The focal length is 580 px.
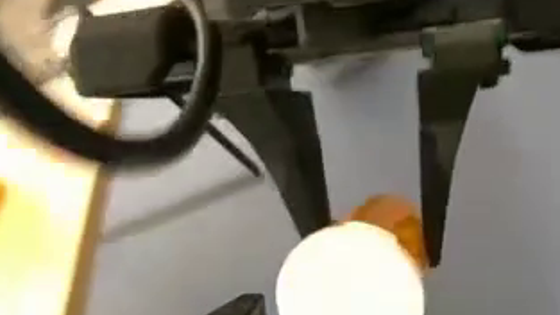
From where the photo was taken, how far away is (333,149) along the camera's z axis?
0.453 meters

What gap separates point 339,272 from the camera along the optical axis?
0.172 meters

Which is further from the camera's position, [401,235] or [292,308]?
[401,235]

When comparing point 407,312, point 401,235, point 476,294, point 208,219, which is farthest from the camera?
point 208,219

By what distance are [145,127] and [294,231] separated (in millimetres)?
249

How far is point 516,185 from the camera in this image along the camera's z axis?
34.4cm

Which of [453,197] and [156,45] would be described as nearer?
[156,45]

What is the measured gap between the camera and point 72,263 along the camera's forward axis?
29.4 centimetres

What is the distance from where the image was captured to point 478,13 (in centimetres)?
19.0

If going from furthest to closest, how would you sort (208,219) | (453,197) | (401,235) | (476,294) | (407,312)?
(208,219), (453,197), (476,294), (401,235), (407,312)

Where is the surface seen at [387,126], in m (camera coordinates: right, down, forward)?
(0.081, -0.023, 0.434)

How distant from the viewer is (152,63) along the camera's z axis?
0.205 m

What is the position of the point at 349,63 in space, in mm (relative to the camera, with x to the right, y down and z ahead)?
(59, -76, 484)

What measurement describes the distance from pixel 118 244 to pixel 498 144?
0.342 meters

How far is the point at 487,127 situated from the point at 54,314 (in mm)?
278

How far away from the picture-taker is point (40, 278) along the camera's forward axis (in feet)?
0.989

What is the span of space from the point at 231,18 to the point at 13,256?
0.231 metres

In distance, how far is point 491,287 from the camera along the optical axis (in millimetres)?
316

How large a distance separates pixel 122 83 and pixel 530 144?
0.256m

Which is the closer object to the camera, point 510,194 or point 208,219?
point 510,194

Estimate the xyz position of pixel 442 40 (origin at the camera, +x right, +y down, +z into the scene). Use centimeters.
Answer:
(5.1, -3.7, 18.1)

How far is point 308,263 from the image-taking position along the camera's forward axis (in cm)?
17.6

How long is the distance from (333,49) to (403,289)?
0.290 feet
